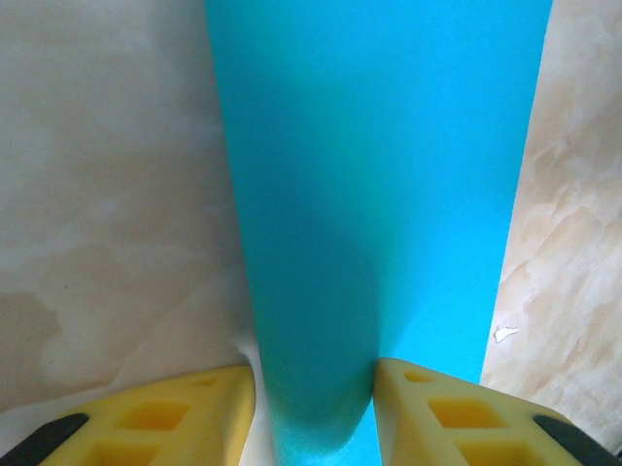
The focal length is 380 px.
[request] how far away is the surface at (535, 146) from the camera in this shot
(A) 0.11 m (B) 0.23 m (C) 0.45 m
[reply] A
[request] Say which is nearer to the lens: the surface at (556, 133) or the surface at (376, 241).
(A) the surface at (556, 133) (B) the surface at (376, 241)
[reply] B
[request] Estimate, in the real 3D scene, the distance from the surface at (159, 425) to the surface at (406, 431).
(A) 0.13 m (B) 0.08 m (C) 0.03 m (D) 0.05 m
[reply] D
